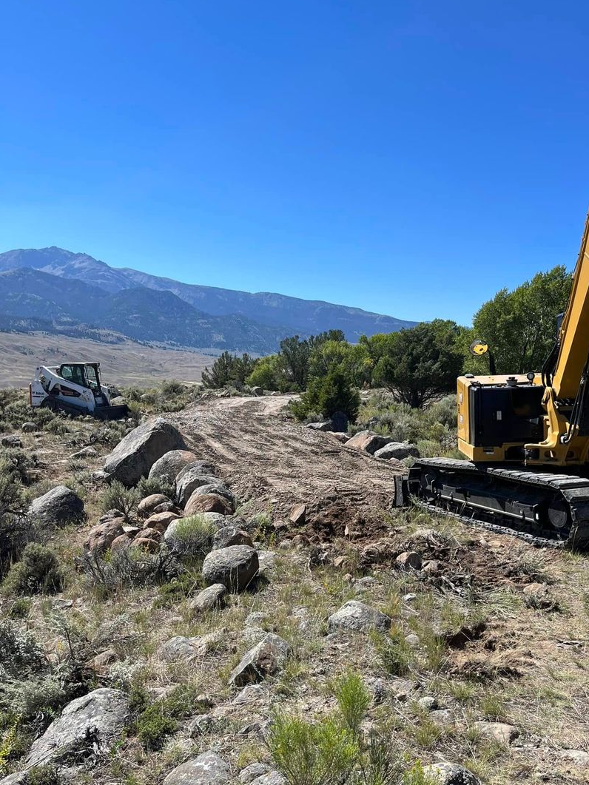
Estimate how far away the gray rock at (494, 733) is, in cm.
405.9
